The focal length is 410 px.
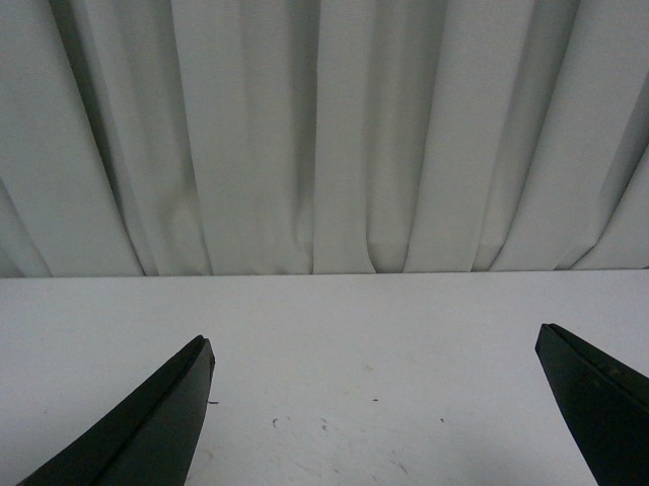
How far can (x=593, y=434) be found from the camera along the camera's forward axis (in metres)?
0.082

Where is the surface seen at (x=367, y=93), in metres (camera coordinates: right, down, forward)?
(0.046, -0.165, 0.430)

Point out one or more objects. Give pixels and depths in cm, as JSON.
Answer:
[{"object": "white table", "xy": [355, 335], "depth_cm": 47.6}]

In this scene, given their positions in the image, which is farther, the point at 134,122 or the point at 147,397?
the point at 134,122

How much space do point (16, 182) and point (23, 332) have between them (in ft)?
0.599

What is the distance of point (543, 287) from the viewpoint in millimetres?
553

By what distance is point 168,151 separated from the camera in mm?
474

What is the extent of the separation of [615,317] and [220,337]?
0.486 m

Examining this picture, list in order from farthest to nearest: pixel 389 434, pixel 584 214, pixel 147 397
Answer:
pixel 584 214, pixel 389 434, pixel 147 397

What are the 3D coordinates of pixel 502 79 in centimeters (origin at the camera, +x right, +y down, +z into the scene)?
(18.2, -17.3, 41.1)

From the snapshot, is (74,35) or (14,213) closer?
(74,35)

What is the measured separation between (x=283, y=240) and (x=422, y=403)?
0.268 m

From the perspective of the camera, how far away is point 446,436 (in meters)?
0.360

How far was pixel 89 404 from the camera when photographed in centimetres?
39.8

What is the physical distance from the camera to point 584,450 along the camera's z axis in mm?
86

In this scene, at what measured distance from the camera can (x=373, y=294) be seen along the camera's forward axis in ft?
1.783

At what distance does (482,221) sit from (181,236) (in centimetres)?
39.9

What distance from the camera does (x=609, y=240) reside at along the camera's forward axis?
0.552 m
